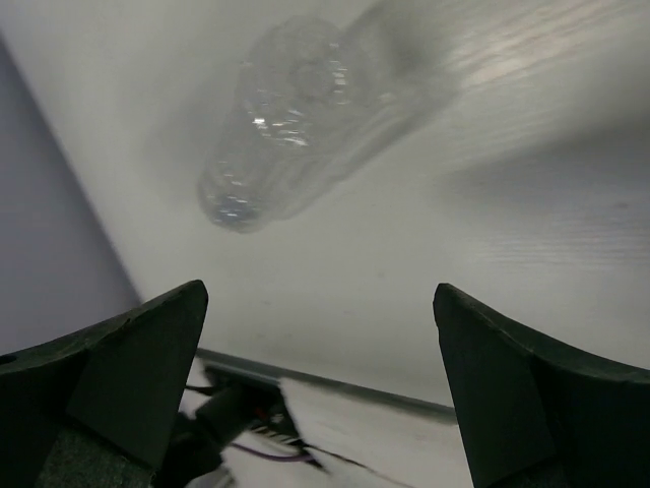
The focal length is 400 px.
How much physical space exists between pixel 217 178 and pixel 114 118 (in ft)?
0.68

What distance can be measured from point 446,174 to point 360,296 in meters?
0.12

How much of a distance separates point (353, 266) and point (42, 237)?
1.999 feet

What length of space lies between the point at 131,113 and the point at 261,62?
0.787 ft

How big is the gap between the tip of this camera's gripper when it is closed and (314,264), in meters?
0.17

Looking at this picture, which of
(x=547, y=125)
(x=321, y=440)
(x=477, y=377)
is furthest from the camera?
(x=321, y=440)

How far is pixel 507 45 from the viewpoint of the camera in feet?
0.54

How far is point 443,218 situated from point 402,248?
0.04m

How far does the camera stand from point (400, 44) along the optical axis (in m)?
0.20

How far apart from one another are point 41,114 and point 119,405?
766 millimetres

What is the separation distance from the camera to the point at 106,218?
66.2 centimetres

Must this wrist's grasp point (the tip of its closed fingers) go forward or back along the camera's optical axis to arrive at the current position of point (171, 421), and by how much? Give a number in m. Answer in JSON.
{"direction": "back", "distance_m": 0.028}

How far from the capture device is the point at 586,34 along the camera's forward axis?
0.15m

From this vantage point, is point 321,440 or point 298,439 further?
point 298,439

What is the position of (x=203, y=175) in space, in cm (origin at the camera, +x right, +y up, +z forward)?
(-12.5, 6.3, 38.2)

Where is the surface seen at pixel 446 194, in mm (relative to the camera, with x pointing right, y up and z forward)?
(61, 25, 215)

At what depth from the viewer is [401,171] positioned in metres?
0.23

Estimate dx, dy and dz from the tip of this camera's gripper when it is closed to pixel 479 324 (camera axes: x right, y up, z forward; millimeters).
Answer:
(43, -2, -47)

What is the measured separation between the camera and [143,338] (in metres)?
0.10

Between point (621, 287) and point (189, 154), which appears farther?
point (189, 154)

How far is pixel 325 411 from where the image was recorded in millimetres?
402

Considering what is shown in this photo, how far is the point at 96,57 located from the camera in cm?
43.0

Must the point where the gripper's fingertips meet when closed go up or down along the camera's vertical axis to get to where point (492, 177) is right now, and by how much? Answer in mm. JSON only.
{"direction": "up", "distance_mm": 50}

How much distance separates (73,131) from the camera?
59.1 centimetres

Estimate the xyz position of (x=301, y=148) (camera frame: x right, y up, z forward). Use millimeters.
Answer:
(-23, 63, 273)

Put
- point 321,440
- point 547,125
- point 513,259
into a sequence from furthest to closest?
point 321,440, point 513,259, point 547,125
